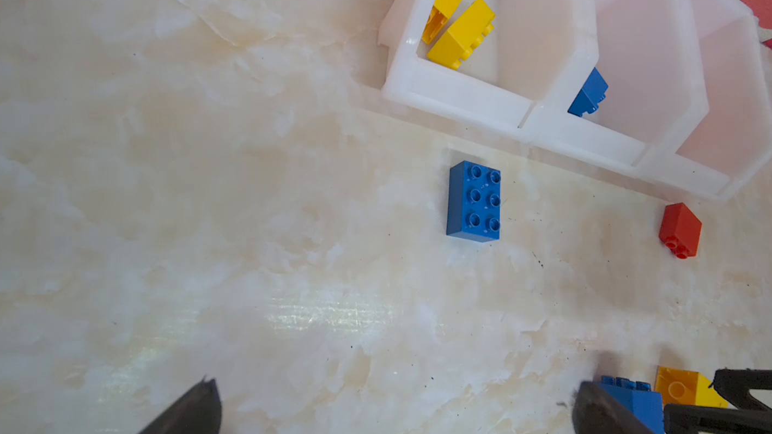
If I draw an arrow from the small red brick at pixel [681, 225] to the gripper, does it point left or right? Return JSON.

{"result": "left"}

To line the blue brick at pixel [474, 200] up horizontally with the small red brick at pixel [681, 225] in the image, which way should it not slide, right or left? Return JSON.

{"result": "left"}

